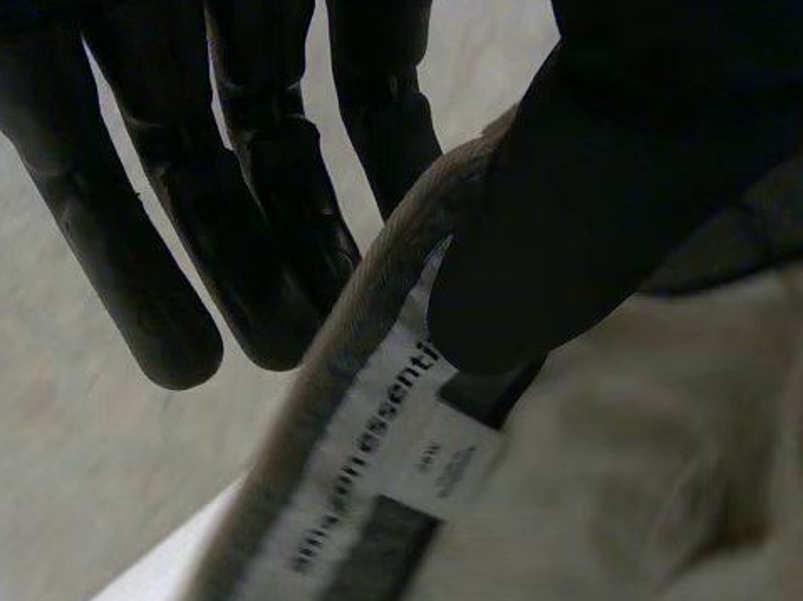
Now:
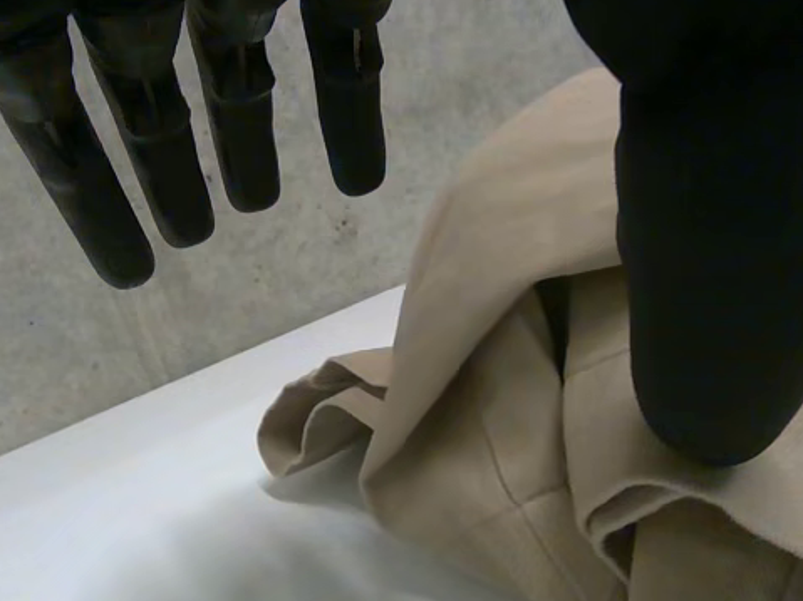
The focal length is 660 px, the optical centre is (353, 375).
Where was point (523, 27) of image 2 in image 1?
out of view
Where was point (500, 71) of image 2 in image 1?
out of view
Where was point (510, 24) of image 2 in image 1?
out of view
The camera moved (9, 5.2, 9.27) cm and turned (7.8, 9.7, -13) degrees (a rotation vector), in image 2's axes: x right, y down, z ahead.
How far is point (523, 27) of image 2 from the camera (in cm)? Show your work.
Match in image 1: out of view, so can't triangulate
Depth by eye ≈ 71.0 cm
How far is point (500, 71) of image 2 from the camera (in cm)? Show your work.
Match in image 1: out of view, so can't triangulate
Depth by eye ≈ 70.2 cm
